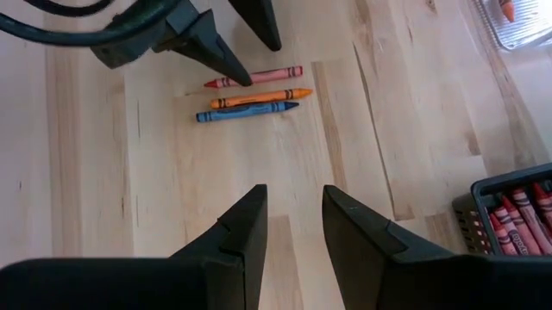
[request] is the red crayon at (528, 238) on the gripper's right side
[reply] yes
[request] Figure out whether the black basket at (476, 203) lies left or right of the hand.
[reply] right
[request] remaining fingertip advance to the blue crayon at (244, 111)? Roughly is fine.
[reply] 6 inches
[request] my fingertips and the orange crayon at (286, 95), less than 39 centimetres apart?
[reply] yes
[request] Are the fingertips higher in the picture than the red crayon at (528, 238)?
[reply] yes
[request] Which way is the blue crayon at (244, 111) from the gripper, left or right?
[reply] left
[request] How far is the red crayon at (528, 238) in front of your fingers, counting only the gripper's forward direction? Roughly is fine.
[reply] 3 inches
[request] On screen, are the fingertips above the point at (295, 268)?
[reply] yes
